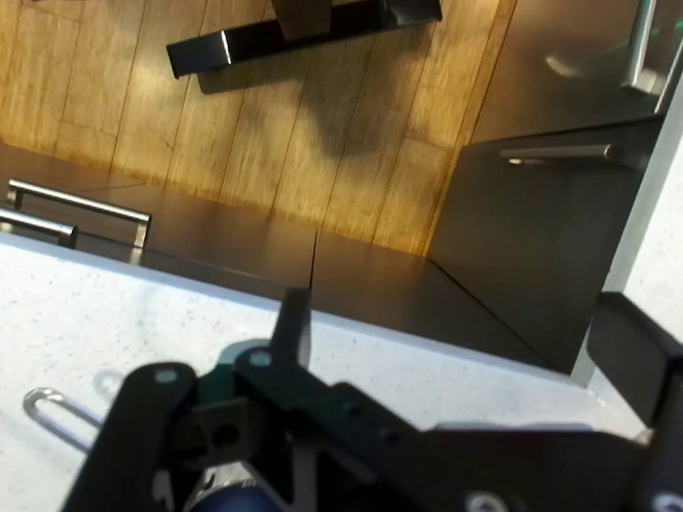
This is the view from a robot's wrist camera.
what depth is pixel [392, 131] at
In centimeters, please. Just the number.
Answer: 133.3
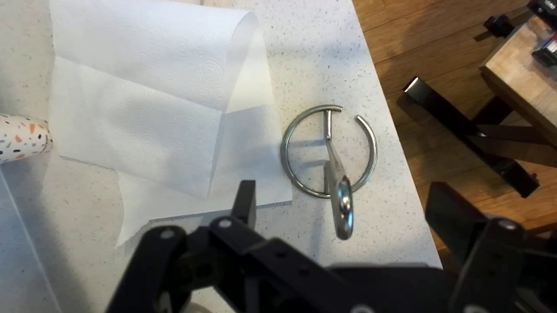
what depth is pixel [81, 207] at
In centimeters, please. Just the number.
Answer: 52.3
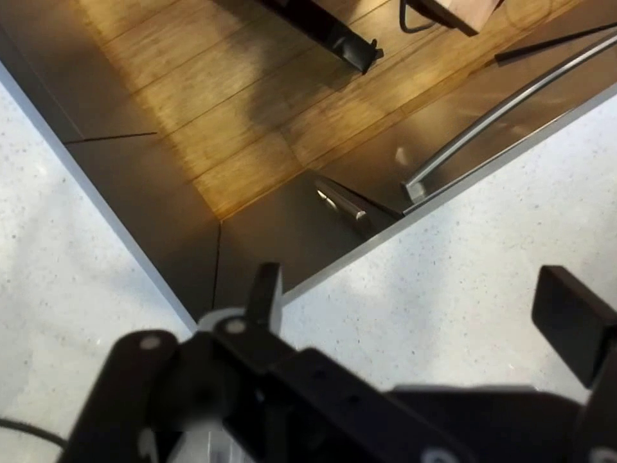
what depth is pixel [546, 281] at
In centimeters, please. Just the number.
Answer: 15.1
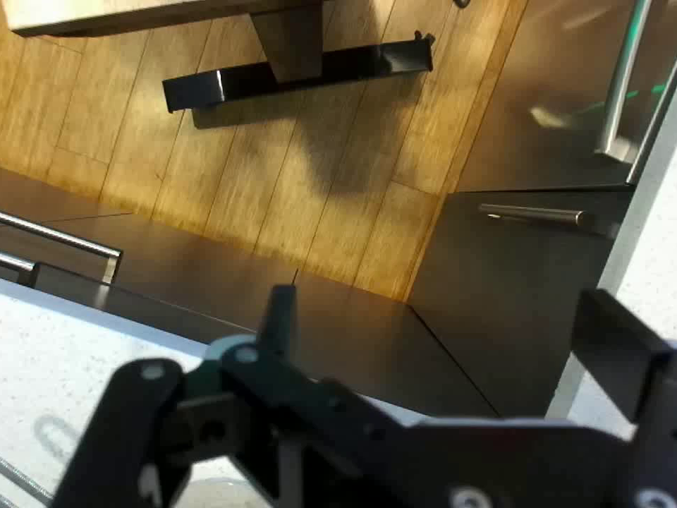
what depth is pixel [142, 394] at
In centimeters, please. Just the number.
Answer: 10.1
